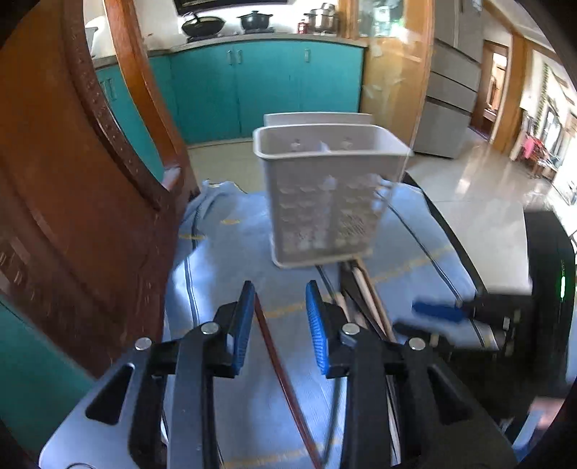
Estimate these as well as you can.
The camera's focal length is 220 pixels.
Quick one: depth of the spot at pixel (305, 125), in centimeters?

22.5 centimeters.

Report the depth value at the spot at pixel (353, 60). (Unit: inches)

43.4 inches.

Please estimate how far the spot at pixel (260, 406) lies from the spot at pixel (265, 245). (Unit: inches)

8.3 inches.

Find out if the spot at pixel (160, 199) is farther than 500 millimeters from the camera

No.

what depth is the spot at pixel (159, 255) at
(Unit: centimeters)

21.1 centimeters.

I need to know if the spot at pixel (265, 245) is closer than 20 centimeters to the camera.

No.

